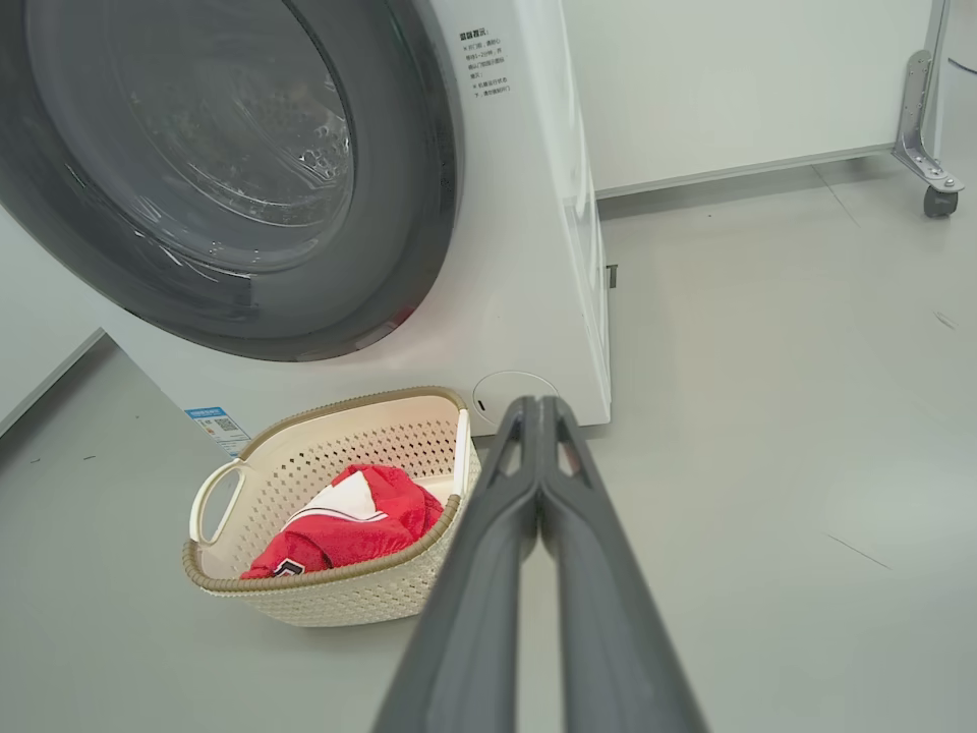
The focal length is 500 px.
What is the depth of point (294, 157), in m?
0.473
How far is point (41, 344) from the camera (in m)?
1.043
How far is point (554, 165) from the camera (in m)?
0.410
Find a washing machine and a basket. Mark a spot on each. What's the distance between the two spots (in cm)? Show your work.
Washing machine: at (290, 166), depth ≈ 47.9 cm
Basket: at (394, 429), depth ≈ 60.9 cm
Offset in the image plane ≈ 27.8 cm
Depth offset = 60.9 - 47.9 = 13.0 cm
Straight-line distance = sqrt(offset in the image plane^2 + depth offset^2) = sqrt(27.8^2 + 13.0^2) = 30.7 cm
